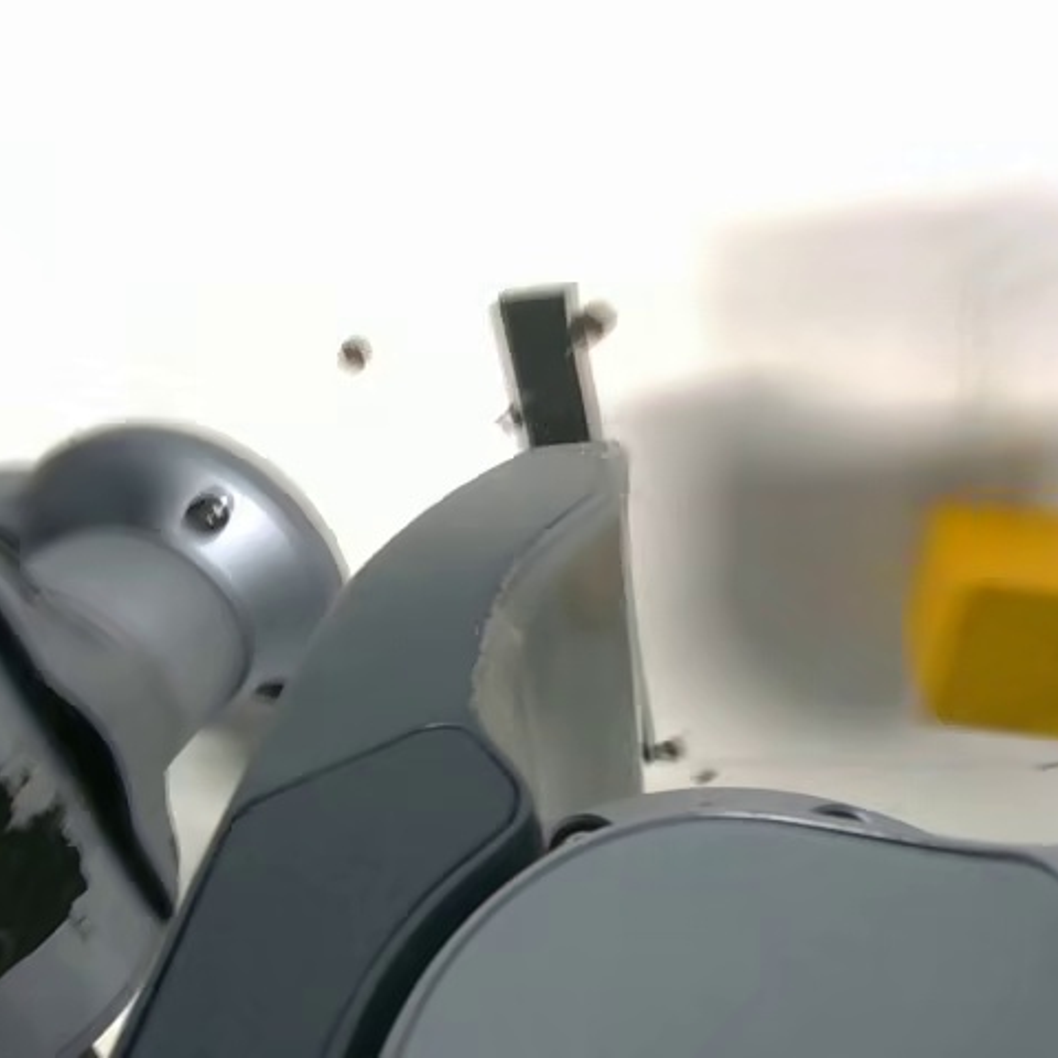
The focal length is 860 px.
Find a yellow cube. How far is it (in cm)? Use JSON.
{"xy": [1032, 607], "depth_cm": 18.6}
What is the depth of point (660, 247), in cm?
20.0
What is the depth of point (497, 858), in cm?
6.4
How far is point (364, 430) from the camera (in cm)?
23.6
